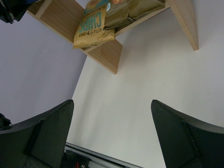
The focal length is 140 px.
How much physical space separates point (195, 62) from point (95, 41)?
1.145ft

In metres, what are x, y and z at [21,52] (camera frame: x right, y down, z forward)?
(-0.548, -0.198, 0.809)

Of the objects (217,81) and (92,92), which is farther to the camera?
(92,92)

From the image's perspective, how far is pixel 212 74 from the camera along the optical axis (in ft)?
1.318

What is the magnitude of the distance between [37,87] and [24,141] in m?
0.891

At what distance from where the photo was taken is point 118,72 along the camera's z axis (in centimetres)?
71.7

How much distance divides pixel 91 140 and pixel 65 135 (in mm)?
553

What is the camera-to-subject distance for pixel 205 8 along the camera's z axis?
52.0 centimetres

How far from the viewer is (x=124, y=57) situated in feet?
2.443

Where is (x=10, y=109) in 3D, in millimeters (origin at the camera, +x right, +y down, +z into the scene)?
(-561, 132, 737)

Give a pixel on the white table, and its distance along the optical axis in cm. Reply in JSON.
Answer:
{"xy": [147, 87], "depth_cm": 54.8}

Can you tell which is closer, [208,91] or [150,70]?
[208,91]

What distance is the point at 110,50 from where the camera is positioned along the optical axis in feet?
2.351

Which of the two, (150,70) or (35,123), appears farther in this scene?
(150,70)

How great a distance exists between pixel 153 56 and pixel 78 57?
0.686 m

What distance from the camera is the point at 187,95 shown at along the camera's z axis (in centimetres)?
42.5

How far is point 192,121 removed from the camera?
86 millimetres

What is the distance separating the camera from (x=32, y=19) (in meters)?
0.876
